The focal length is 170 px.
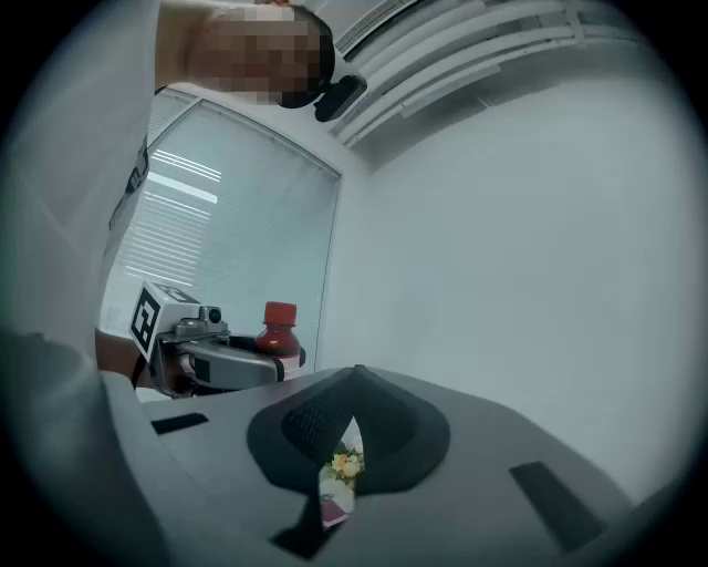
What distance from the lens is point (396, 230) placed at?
2.963 feet

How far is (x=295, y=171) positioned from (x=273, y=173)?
0.460 feet

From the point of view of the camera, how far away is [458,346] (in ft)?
1.78

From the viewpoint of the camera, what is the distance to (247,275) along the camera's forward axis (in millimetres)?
671

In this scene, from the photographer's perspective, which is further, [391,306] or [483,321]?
[391,306]

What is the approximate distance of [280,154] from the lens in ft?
2.65

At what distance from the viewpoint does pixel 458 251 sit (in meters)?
0.62

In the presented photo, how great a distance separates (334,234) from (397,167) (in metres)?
0.66

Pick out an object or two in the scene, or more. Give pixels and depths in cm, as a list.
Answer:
- bottle [279, 327]: 14.9 cm

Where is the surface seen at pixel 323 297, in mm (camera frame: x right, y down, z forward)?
(-168, 84, 871)

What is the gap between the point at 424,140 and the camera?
87.0 centimetres

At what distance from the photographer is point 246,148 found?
68.2 centimetres

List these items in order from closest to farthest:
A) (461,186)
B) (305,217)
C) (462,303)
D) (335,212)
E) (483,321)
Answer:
(483,321), (462,303), (461,186), (305,217), (335,212)

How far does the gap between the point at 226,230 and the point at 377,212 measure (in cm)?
88.1

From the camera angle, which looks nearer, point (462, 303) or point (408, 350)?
point (462, 303)

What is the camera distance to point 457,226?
25.35 inches

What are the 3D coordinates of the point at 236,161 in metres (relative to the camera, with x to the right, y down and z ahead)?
(-0.625, -0.631, 0.653)

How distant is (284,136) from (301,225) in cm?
60.7
